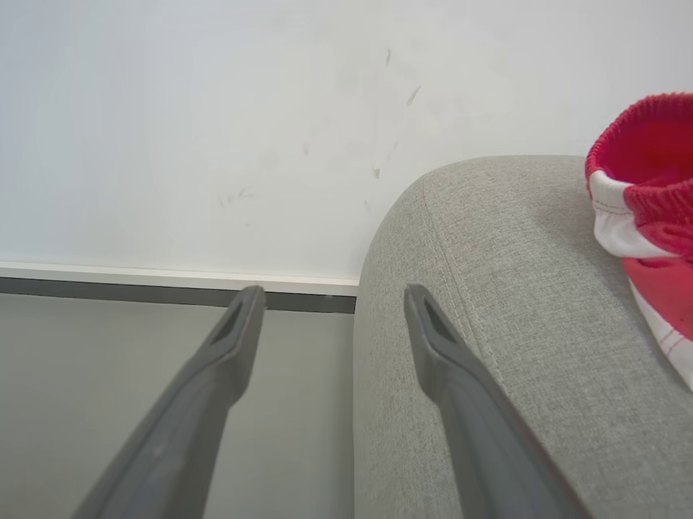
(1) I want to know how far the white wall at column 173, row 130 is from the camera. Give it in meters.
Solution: 0.435 m from the camera.
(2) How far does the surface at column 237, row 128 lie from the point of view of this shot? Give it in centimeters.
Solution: Estimated at 43.3 cm.
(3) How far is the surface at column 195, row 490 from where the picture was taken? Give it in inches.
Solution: Estimated at 2.5 in.
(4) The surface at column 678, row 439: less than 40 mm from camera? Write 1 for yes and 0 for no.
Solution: 0
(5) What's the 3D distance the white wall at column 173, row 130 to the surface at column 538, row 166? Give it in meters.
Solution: I get 0.404 m.
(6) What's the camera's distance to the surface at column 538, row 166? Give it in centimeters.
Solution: About 25.9 cm from the camera.
